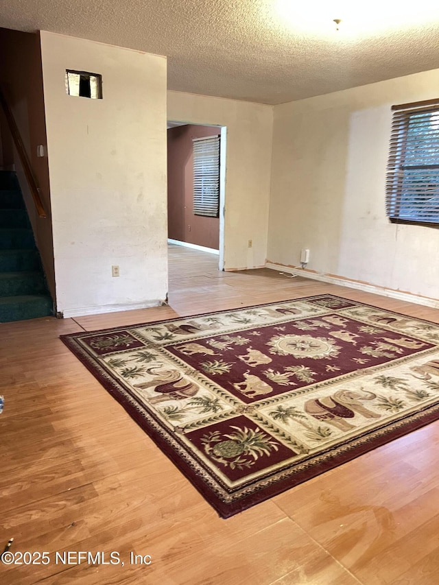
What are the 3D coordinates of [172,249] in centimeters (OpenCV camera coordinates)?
(-97, -89, 877)

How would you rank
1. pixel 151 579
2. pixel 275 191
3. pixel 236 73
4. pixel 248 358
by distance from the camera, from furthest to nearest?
pixel 275 191 → pixel 236 73 → pixel 248 358 → pixel 151 579

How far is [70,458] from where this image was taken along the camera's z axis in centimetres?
191

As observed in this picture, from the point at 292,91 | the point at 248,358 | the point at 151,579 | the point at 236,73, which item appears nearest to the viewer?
the point at 151,579

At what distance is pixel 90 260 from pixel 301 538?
3.19m

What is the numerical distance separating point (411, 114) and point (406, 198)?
0.89 meters

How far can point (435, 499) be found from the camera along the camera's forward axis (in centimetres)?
170

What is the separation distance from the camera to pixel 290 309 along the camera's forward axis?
439cm

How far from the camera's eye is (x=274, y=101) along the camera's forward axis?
6.10 metres

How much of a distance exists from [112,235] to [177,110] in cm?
241

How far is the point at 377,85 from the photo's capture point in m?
4.88

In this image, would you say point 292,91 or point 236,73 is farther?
point 292,91

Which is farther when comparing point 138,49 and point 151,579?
point 138,49

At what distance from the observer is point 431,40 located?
348 cm

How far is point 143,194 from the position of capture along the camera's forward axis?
13.8 ft

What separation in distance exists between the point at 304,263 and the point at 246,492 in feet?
15.5

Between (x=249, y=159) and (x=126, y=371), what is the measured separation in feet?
14.6

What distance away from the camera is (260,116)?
631 centimetres

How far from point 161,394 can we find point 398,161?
3.83m

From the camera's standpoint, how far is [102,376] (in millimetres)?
2752

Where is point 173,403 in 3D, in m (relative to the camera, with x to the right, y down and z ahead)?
(-0.26, 0.63, 2.42)

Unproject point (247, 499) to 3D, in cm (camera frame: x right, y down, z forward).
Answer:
(11, 81, 167)

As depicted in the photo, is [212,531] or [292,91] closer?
[212,531]
